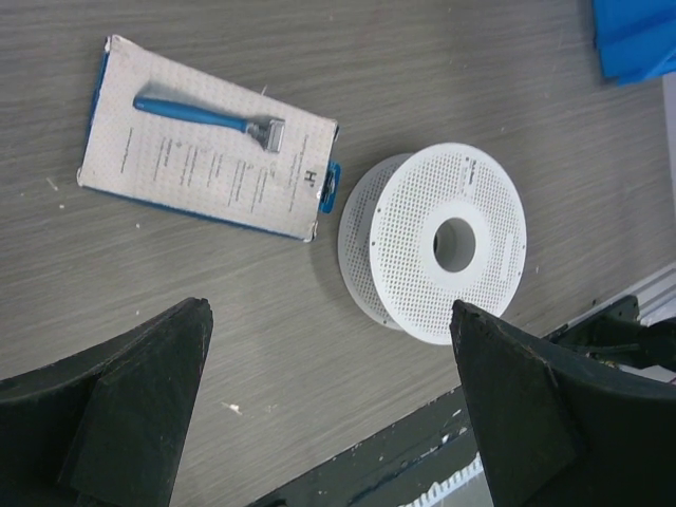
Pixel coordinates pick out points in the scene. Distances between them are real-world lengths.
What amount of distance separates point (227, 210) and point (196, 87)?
3.94 inches

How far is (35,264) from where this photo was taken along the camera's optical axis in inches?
12.39

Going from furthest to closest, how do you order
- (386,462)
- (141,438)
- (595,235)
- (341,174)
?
1. (595,235)
2. (386,462)
3. (341,174)
4. (141,438)

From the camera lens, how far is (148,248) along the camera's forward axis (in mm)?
349

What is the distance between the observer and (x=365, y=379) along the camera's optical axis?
45.2 cm

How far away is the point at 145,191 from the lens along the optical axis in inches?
12.39

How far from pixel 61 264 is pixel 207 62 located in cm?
20.7

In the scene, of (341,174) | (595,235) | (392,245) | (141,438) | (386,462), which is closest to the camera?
(141,438)

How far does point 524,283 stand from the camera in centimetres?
55.1

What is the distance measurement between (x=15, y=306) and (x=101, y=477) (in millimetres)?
306

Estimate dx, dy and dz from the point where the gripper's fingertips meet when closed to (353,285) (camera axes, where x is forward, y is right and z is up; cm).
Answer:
(27.6, 1.8, -1.2)

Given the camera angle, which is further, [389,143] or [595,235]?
[595,235]

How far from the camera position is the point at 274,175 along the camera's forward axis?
359 mm

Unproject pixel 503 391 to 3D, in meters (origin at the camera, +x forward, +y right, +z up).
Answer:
(0.103, 0.041, -0.034)

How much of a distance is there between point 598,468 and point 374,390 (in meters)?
0.407

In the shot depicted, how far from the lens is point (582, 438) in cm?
7.1

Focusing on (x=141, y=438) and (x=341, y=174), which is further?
(x=341, y=174)

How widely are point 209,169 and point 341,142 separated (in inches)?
5.72

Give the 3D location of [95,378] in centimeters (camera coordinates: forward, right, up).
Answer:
(7.8, -4.6, -2.3)

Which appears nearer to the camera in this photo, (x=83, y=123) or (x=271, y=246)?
(x=83, y=123)

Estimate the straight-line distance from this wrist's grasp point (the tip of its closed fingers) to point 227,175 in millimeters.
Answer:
227

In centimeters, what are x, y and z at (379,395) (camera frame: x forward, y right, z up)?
(46.1, 4.5, -15.6)

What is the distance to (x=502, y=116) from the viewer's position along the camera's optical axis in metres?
0.515

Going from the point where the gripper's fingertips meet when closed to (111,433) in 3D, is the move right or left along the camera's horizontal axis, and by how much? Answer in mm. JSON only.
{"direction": "left", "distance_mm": 42}

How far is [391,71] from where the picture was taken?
1.447 ft

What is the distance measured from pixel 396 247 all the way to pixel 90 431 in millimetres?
321

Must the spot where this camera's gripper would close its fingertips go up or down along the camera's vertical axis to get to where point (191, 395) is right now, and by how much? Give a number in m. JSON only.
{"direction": "down", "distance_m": 0.025}
